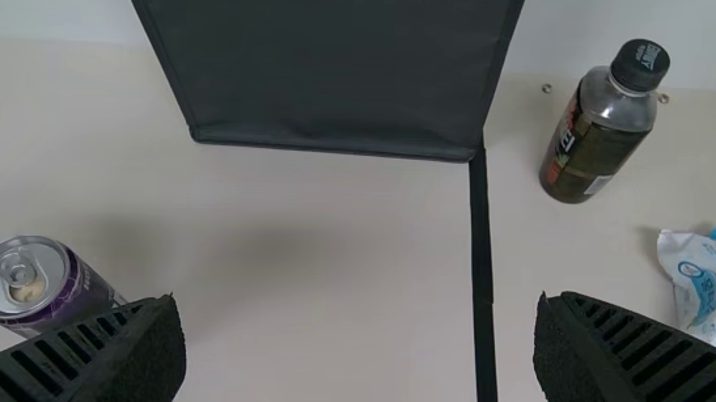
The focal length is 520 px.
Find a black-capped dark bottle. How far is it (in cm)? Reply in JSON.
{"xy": [609, 118], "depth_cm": 41.8}
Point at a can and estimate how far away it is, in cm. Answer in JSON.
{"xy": [38, 288], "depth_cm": 29.6}
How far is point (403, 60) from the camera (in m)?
0.429
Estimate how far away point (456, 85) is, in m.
0.452
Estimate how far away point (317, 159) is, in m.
0.528
